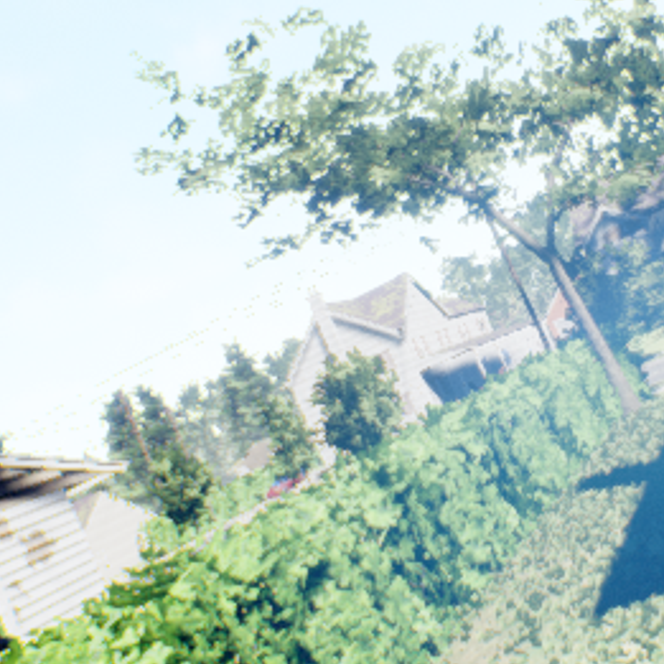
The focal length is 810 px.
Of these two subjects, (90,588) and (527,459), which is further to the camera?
(90,588)

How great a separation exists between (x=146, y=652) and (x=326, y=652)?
2.20 meters

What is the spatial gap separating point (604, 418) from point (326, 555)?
41.2ft

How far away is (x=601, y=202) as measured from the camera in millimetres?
58973

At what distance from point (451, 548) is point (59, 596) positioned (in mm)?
9827

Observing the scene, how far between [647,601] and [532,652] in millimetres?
1292

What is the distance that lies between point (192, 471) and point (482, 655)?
4810 centimetres

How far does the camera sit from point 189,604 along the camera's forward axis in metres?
7.83

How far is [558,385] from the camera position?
57.2 ft

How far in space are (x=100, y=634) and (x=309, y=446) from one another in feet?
145

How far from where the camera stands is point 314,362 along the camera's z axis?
65204mm

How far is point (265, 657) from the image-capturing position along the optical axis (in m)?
7.76

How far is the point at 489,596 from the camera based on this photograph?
10.9 meters

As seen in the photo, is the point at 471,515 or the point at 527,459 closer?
the point at 471,515

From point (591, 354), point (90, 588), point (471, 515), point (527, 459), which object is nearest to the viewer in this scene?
point (471, 515)

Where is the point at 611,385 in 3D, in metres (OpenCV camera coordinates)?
(7.96, 1.52, 22.02)

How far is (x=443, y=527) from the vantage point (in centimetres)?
1163

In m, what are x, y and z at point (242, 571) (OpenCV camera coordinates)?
(-0.76, 2.32, 8.57)

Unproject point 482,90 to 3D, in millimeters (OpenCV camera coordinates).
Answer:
(3984, -6348, 20633)

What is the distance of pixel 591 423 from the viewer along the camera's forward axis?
18428 mm

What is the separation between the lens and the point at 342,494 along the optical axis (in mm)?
10096

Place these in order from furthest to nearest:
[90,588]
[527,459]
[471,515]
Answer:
[90,588], [527,459], [471,515]
